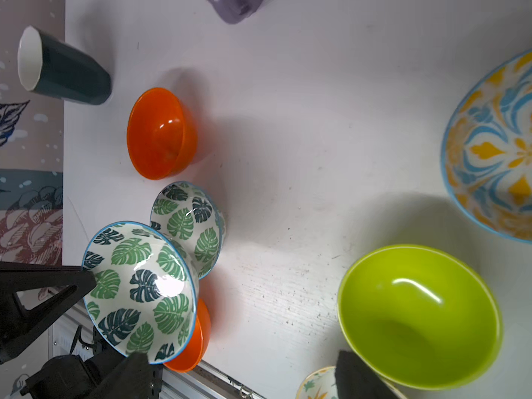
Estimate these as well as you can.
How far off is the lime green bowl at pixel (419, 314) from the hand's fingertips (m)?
0.221 m.
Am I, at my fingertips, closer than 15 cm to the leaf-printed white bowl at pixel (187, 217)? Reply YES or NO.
NO.
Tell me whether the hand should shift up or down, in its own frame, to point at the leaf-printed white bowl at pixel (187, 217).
Down.
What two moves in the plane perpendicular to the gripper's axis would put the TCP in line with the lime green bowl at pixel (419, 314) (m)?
0.166 m right, 0.090 m down.
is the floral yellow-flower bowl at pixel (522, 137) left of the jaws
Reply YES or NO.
NO.
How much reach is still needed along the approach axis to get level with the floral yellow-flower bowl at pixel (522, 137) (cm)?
14.9 cm.
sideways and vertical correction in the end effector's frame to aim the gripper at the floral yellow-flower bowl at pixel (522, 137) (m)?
0.224 m right, 0.054 m up.
